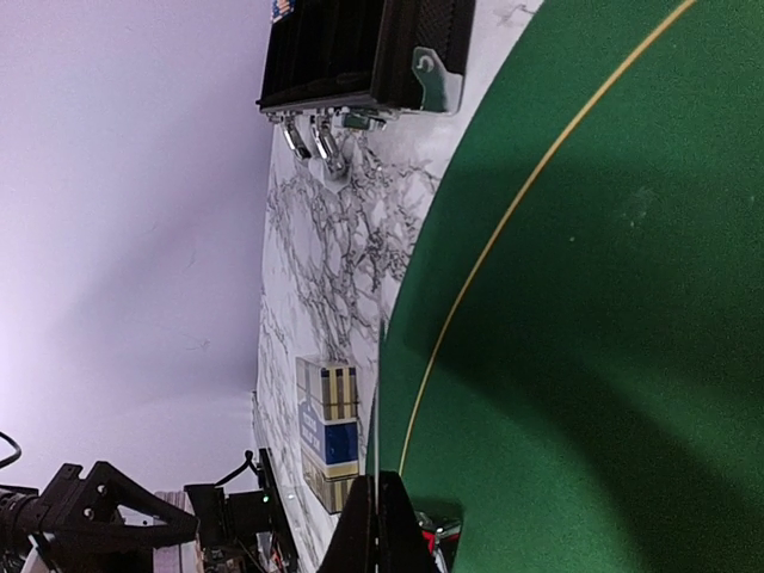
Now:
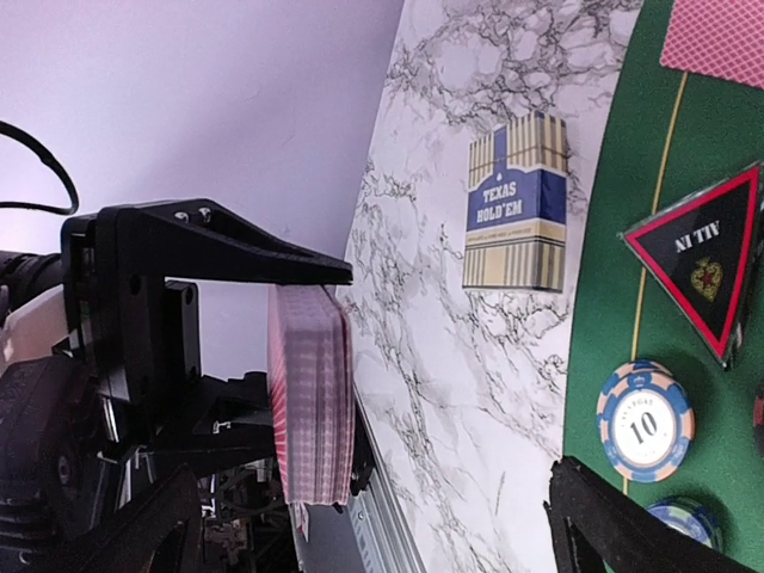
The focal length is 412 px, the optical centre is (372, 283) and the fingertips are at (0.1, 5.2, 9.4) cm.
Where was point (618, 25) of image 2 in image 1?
[386, 293]
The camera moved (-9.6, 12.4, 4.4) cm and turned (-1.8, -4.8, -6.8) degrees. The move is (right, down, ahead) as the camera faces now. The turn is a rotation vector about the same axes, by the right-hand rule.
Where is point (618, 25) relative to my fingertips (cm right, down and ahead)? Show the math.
In image 1: (386, 293)
Lens distortion: too large to triangulate
Depth by eye ≈ 14.6 cm
Right of the camera ≈ 11.8 cm
Down from the camera ≈ -12.4 cm
Offset = (right, down, depth) - fingertips = (11.8, -12.4, 14.6) - (0.1, 5.2, 9.4) = (11.7, -17.6, 5.2) cm
Would closing now pinch that exact spot? no
